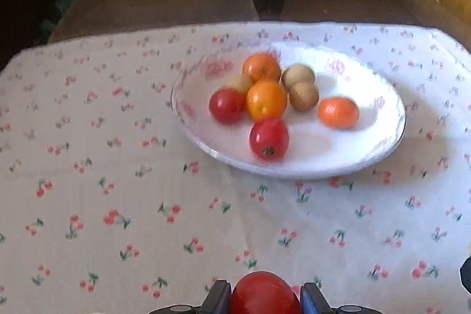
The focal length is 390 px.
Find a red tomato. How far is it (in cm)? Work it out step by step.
Location: (268, 136)
Edges: (269, 119), (269, 160)
Apparent size = 160 − 119 = 41 px
Physical size ≈ 3.0 cm
Depth = focal length × physical size / apparent size = 390 × 3.0 / 41 = 28.5 cm
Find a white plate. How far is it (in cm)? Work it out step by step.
Location: (319, 153)
Edges: (171, 103), (405, 117)
Apparent size = √((405 − 171)² + (117 − 103)²) = 234 px
Physical size ≈ 18.0 cm
Depth = focal length × physical size / apparent size = 390 × 18.0 / 234 = 30.0 cm
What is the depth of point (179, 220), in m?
0.249
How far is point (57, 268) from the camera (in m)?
0.215
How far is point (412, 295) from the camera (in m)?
0.227
